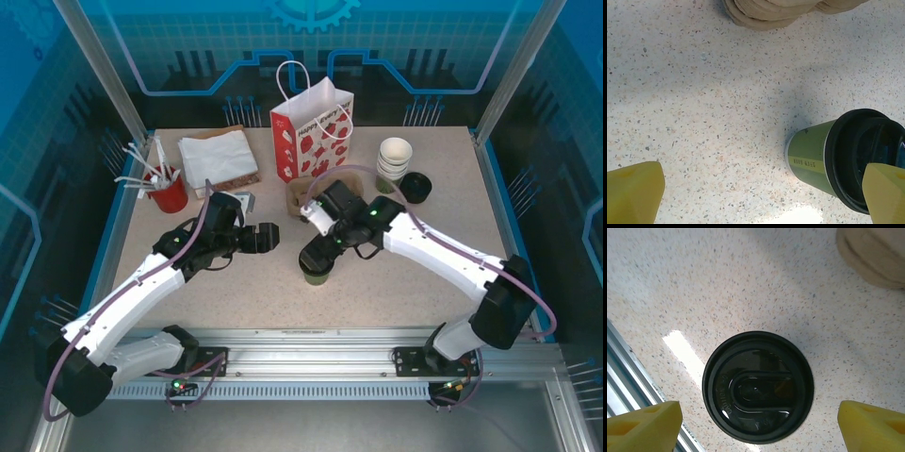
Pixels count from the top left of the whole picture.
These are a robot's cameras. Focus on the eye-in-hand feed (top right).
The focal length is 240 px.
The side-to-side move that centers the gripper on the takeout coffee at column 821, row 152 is 5.1 centimeters right.
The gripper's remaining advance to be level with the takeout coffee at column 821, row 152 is 9.1 centimeters.
